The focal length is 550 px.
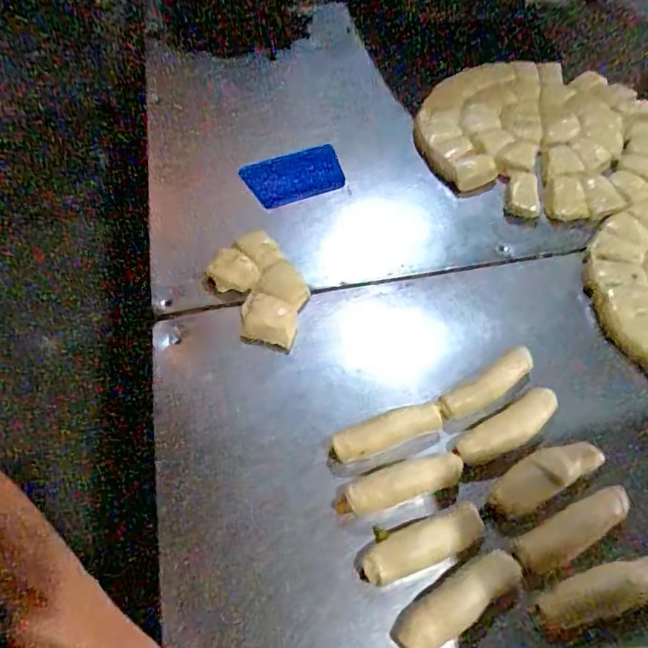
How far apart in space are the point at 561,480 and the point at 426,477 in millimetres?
120

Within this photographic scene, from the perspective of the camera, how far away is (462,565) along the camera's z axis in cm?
45.0

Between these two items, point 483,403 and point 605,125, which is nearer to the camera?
point 483,403

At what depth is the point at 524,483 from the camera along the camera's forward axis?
48.1 centimetres

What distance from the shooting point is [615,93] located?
0.796 m

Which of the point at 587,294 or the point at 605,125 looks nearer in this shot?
the point at 587,294

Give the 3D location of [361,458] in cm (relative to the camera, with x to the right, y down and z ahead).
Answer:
(3.4, 12.1, 49.3)

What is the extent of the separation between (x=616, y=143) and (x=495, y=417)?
456 millimetres

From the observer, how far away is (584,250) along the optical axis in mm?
645

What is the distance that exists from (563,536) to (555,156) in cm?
48.0

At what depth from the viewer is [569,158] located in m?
0.709

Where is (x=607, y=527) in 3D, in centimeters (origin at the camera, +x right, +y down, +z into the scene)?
(23.5, 16.8, 45.5)

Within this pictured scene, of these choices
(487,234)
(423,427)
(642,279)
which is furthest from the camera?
(487,234)

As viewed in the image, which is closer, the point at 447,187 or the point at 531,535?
the point at 531,535

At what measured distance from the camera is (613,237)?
63.7 centimetres

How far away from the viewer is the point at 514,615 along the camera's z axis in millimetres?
434

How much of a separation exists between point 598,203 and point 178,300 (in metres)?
0.518

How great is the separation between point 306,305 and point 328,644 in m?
0.321

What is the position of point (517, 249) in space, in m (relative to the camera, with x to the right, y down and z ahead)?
(0.231, -0.089, 0.658)

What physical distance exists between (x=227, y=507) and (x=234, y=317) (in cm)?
20.2

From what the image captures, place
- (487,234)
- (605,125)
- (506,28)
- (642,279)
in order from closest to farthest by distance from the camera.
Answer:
(642,279)
(487,234)
(605,125)
(506,28)

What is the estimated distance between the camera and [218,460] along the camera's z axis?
0.503 metres

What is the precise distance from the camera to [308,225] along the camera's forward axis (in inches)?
27.22
